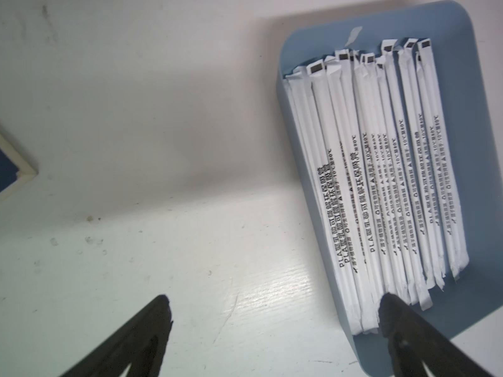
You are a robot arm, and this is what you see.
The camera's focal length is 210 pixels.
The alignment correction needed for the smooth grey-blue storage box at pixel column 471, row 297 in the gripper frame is 19.6 centimeters right and 10.6 centimeters down.
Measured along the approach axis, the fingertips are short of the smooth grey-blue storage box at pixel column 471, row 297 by 8.2 centimeters.
